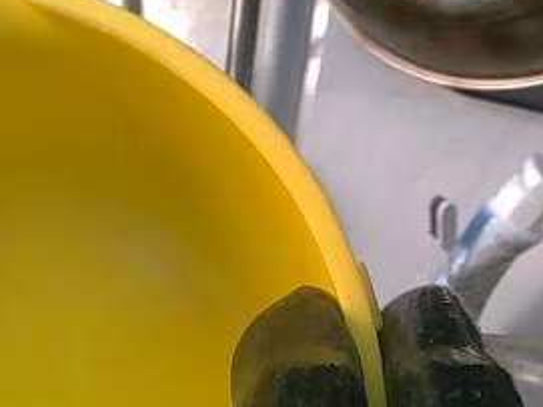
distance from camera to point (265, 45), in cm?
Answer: 51.1 cm.
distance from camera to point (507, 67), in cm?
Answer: 41.0 cm.
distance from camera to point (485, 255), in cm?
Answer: 38.8 cm.
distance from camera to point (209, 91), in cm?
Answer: 8.8 cm.
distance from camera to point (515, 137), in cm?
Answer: 45.8 cm.
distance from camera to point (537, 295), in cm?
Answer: 45.4 cm.
